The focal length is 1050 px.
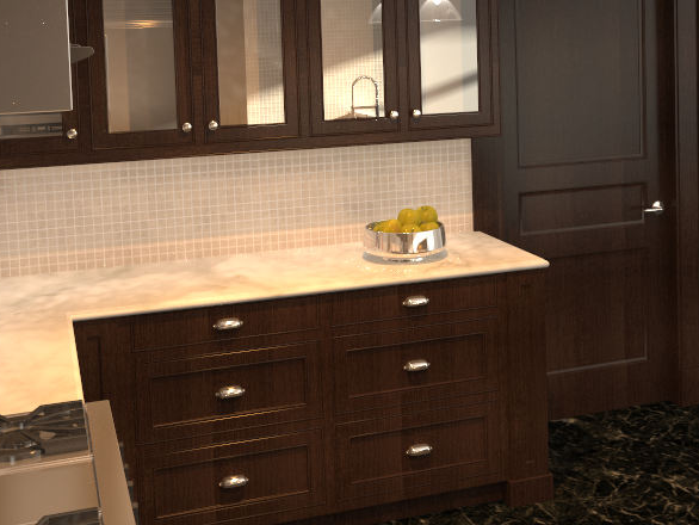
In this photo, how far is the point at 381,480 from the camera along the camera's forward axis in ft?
12.8

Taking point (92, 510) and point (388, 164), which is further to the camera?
point (388, 164)

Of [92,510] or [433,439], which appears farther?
[433,439]

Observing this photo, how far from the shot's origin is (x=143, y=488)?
365cm

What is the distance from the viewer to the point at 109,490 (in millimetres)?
2124

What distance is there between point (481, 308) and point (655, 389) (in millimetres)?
1516

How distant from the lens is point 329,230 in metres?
4.29

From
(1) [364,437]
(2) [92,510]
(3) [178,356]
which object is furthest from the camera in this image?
(1) [364,437]

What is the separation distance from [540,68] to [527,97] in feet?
0.46

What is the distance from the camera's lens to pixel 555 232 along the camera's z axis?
469 centimetres

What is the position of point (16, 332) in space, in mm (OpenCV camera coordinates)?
(-987, 198, 3254)

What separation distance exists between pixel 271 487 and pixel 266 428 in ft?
0.69

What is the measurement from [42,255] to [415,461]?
156 cm

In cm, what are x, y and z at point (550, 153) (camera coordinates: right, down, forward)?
(89, -48, 462)

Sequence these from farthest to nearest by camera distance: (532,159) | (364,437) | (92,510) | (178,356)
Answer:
(532,159), (364,437), (178,356), (92,510)

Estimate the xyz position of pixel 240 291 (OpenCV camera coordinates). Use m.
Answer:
(-0.36, 0.09, 3.62)

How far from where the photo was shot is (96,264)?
405 centimetres

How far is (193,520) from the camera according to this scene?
147 inches

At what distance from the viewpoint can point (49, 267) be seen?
13.1 feet

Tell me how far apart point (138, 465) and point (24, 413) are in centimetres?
112

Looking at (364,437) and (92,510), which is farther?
(364,437)

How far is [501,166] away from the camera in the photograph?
4458mm

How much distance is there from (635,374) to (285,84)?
224 centimetres
